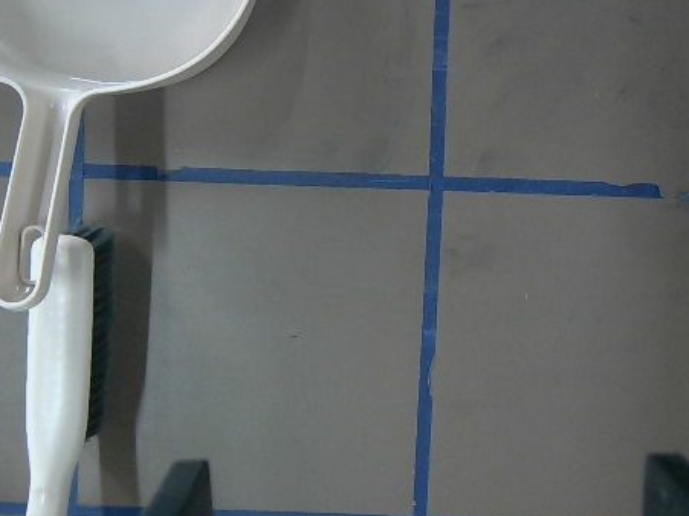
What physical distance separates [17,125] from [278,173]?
17.9 centimetres

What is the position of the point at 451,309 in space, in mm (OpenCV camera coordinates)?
(74, 35, 486)

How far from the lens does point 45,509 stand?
0.449m

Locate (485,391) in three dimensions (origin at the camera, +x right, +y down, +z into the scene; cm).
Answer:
(9.7, 9.2, 49.2)

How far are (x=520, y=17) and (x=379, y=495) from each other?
1.124ft

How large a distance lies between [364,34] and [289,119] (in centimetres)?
7.6

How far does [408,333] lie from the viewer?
1.606 ft

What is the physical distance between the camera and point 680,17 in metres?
0.454

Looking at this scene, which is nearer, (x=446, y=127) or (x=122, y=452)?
(x=446, y=127)

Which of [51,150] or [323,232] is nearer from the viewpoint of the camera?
[51,150]

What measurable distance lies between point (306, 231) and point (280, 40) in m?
0.130

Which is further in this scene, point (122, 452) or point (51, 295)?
point (122, 452)

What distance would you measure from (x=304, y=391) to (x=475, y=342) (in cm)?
12.3

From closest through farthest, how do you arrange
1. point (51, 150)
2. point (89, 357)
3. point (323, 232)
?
point (51, 150)
point (89, 357)
point (323, 232)

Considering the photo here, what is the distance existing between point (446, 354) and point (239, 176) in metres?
0.188

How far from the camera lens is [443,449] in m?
0.498

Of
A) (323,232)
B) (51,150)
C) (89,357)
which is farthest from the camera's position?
(323,232)

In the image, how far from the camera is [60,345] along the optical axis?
17.58 inches

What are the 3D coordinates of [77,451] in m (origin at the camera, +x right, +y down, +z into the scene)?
(-0.166, 0.120, 0.457)

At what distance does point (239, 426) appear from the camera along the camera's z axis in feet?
1.649

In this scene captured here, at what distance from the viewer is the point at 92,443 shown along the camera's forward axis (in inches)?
20.02

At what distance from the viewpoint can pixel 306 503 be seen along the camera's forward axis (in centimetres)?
50.7

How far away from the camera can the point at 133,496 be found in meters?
0.512
